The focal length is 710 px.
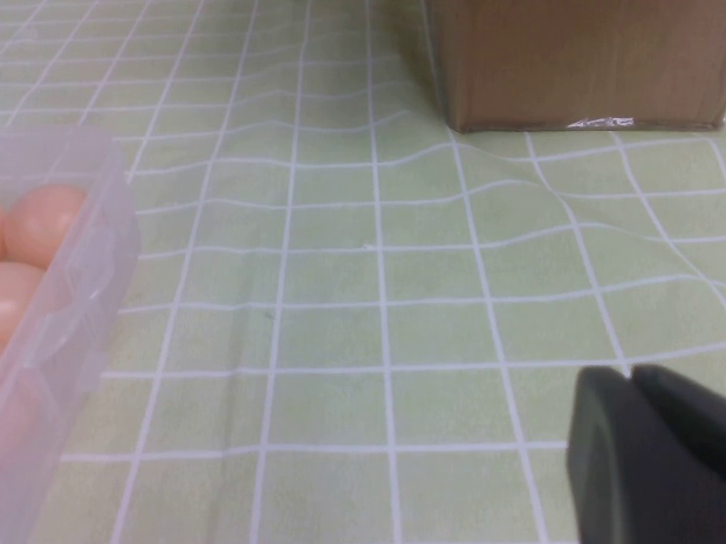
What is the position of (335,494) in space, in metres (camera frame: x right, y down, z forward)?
(-0.009, 0.077, 0.243)

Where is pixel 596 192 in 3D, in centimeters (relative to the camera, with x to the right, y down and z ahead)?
(12.0, -4.1, 36.8)

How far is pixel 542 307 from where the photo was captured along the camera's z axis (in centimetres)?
30.6

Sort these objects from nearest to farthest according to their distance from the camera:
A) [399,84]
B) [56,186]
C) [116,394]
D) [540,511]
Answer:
[540,511] < [116,394] < [56,186] < [399,84]

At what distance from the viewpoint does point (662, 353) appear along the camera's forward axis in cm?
28.0

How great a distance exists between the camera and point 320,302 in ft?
1.046

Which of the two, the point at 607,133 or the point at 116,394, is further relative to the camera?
the point at 607,133

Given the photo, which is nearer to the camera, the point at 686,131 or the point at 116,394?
the point at 116,394

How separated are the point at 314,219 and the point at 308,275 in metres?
0.044

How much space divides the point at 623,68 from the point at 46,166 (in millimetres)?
303

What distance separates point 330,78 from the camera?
479 mm

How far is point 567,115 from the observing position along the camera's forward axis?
1.340 feet

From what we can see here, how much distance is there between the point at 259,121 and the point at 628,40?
21.7 centimetres

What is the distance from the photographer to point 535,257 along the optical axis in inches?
13.02

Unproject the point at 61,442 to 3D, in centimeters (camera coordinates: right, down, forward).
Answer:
(-11.3, 6.4, 26.4)

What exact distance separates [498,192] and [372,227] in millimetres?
69

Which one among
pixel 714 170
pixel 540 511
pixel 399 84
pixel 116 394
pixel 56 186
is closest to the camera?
pixel 540 511

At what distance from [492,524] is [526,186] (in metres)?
0.196

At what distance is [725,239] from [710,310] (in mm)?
55

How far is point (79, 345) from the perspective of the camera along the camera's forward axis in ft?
0.919

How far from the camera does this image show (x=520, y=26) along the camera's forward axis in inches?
14.83

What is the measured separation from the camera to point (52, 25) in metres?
0.595

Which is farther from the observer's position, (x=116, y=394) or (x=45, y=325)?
(x=116, y=394)
